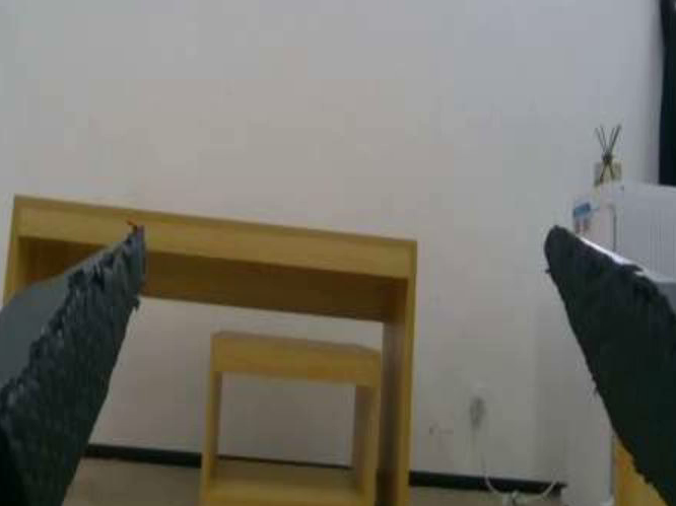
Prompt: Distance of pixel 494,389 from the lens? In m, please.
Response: 2.287 metres.

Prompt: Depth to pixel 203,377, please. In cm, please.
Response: 211.6 centimetres.

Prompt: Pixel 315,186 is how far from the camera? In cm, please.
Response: 223.3 centimetres.

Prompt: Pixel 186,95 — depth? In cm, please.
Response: 216.6 centimetres.

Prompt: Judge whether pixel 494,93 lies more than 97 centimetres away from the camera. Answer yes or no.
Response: Yes.

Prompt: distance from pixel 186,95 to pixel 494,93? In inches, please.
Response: 56.6 inches.

